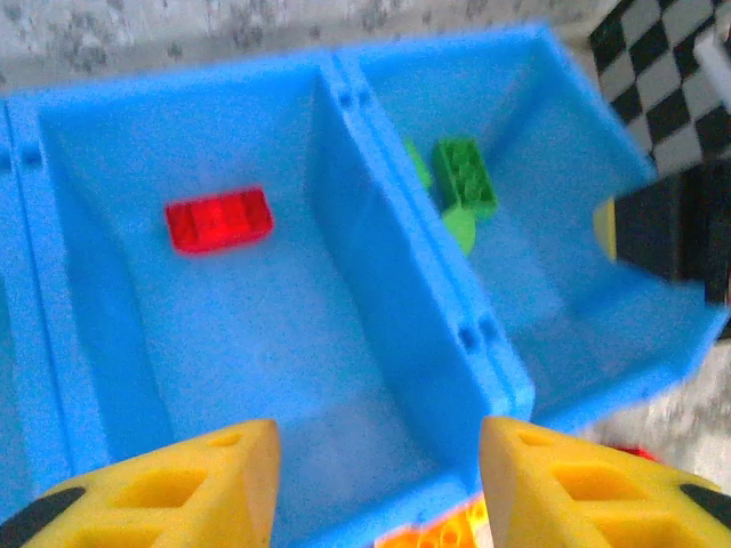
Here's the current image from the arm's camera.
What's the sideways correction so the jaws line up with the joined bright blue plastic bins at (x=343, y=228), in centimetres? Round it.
2 cm left

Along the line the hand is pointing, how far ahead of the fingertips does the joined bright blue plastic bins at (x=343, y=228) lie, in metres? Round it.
0.20 m

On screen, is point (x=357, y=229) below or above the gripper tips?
above

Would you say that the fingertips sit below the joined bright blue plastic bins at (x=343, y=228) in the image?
yes

